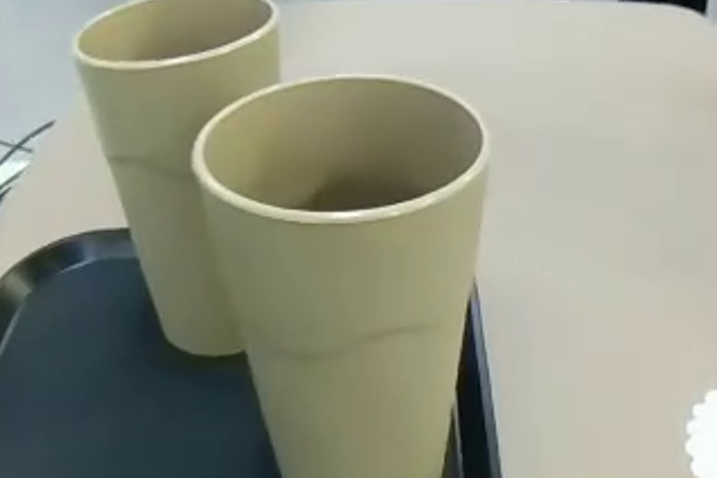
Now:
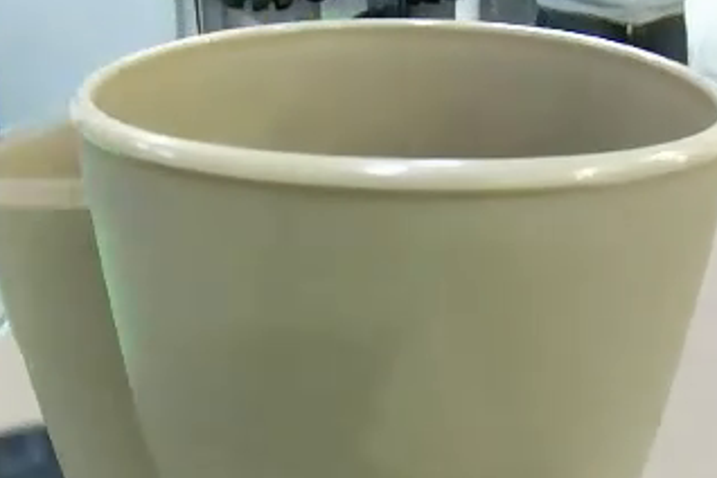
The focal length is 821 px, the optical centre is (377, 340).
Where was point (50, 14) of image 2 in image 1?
out of view
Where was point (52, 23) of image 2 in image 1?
out of view
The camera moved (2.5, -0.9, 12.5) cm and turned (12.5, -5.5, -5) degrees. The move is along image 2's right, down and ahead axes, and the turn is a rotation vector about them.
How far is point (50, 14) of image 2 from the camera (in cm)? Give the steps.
Match in image 1: out of view, so can't triangulate
Estimated depth ≈ 377.7 cm
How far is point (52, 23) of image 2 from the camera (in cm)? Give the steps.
Match in image 1: out of view, so can't triangulate
Estimated depth ≈ 380.0 cm
